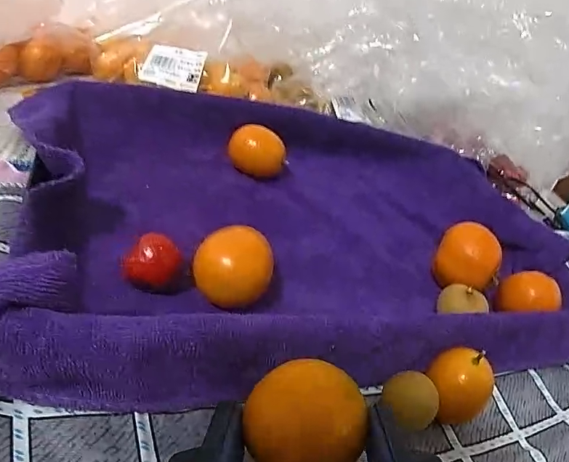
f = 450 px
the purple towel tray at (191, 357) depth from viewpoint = 5.0 inches
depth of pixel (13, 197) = 7.8 inches
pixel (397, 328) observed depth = 6.3 inches
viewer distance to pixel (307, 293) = 8.1 inches
